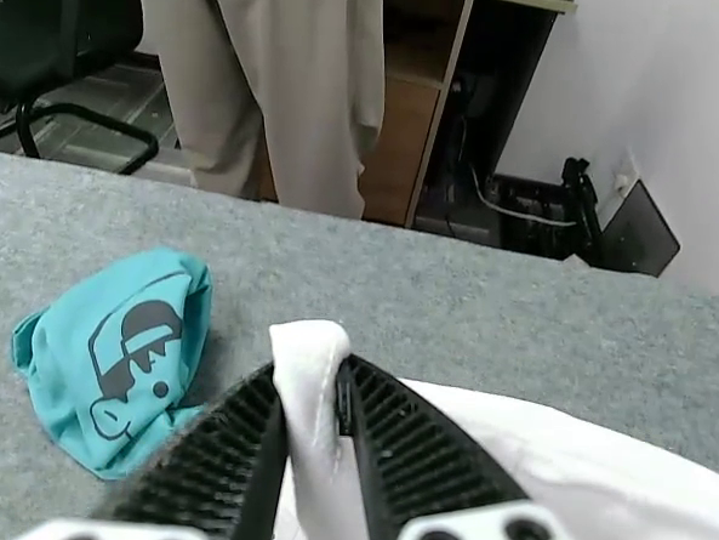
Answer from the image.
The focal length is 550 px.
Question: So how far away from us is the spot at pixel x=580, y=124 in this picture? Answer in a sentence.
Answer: I'd say 1419mm.

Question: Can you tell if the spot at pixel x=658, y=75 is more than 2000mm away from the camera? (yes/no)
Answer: No.

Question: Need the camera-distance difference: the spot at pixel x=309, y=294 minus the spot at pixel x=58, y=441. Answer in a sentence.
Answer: The gap is 123mm.

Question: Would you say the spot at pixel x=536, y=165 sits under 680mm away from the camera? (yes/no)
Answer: No.

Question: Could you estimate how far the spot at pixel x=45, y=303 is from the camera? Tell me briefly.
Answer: Looks like 492mm.

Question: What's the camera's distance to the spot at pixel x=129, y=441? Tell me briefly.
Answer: Estimated at 380mm.

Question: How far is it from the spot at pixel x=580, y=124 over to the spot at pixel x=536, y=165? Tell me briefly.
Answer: About 153mm, straight-line.

